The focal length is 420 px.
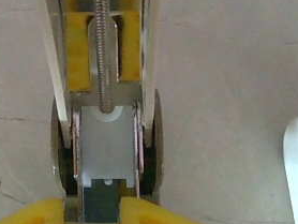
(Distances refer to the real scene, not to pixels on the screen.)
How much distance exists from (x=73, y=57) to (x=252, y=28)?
0.065 m

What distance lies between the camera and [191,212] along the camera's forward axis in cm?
12.7

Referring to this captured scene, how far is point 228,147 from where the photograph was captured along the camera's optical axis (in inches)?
5.06

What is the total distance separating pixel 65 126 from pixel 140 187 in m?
0.024

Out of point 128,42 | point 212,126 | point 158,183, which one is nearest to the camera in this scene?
point 128,42

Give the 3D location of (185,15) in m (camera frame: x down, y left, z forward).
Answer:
(-0.030, -0.011, 0.130)

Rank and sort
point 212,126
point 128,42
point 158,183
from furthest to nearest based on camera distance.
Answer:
1. point 212,126
2. point 158,183
3. point 128,42

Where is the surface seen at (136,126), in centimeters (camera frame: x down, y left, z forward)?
(0.3, 0.3, 10.2)

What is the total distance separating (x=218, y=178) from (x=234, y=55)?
0.120ft

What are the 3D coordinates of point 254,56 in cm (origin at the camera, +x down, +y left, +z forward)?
(-1.7, -3.1, 13.1)

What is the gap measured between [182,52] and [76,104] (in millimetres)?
43

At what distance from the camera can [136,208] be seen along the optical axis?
0.087 m

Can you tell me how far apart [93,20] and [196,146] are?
0.059 meters

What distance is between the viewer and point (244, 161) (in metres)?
0.129

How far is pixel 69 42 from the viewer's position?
86 mm

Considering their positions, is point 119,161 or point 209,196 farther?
point 209,196

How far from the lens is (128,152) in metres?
0.103

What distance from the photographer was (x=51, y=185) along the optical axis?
0.407 feet

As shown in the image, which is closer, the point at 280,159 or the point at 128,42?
the point at 128,42

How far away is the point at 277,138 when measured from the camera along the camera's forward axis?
13.0 centimetres

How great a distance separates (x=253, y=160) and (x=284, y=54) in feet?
0.108

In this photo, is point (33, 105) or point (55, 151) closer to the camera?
point (55, 151)

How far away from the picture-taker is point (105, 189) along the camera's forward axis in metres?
0.103
